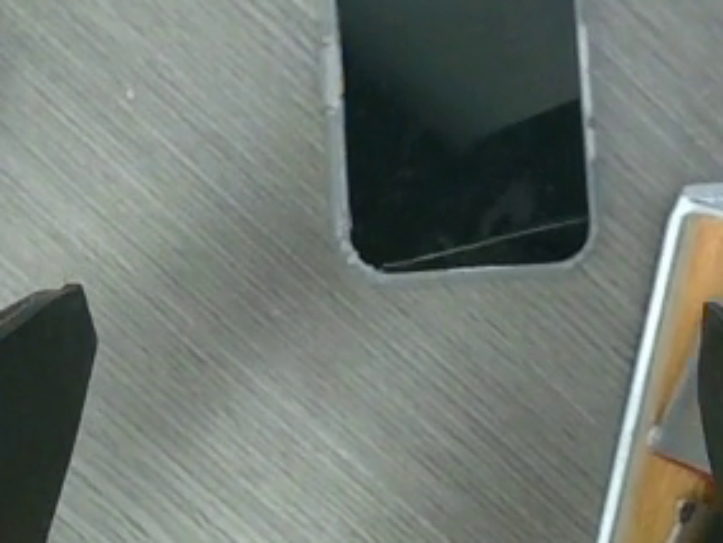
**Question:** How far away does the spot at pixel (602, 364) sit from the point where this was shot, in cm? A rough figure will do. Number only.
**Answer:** 32

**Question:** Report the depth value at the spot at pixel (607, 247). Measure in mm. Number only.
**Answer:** 318

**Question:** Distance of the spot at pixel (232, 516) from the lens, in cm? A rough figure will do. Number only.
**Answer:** 30

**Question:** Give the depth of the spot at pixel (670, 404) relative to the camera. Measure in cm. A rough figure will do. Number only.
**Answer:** 30

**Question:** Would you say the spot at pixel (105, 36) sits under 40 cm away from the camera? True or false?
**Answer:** true

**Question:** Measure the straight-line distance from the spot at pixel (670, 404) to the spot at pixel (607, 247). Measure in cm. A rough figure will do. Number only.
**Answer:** 5

